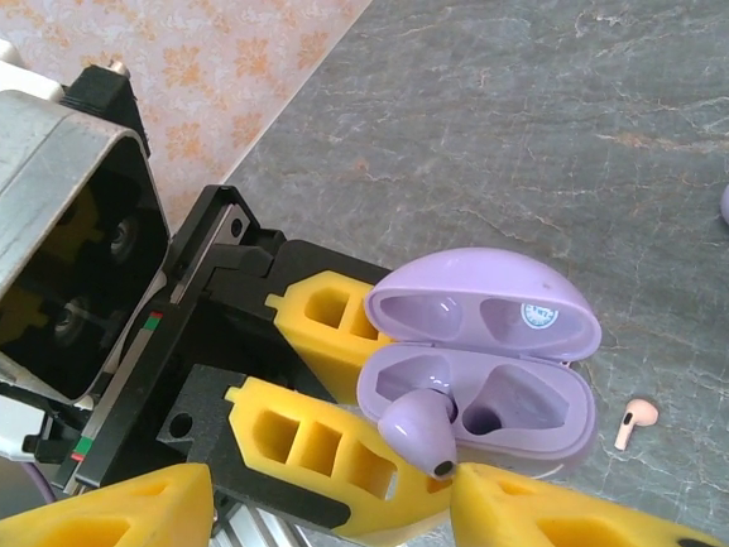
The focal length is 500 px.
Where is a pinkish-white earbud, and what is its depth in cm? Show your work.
Position in the image: (638, 421)
Edge pixels: (615, 440), (652, 403)
Span in the image = sqrt((652 - 615)^2 + (440 - 403)^2) = 52 px
True span ≈ 3.0 cm
Distance from the camera = focal length * true span / span in the image = 500 * 3.0 / 52 = 28.8 cm
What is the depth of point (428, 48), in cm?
51.8
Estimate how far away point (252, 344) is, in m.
0.14
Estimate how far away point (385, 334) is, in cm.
11.6
